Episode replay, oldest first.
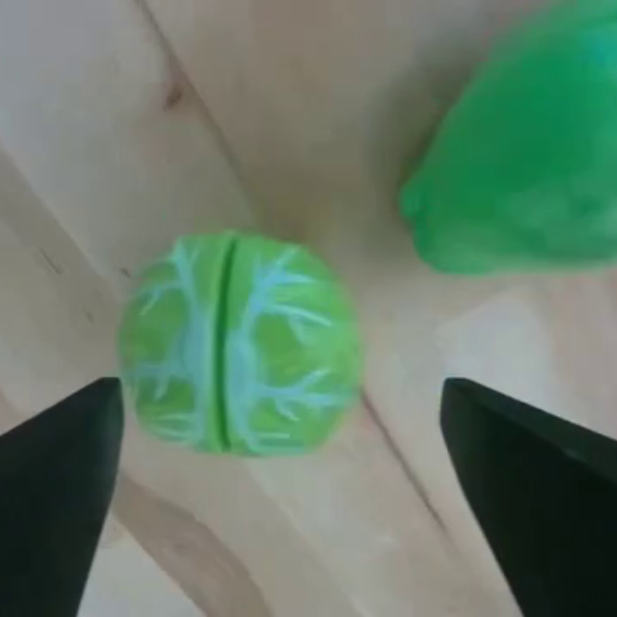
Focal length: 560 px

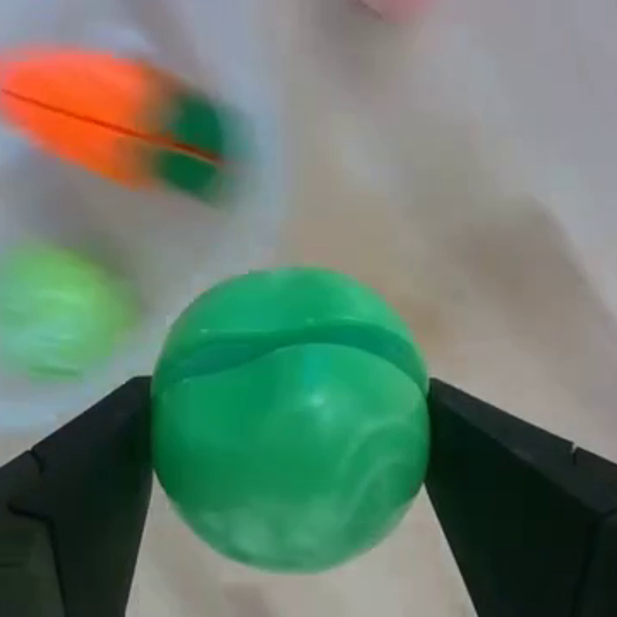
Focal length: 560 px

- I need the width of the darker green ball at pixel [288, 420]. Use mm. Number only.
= 44
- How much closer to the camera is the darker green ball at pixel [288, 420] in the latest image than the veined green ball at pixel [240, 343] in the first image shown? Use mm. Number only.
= 22
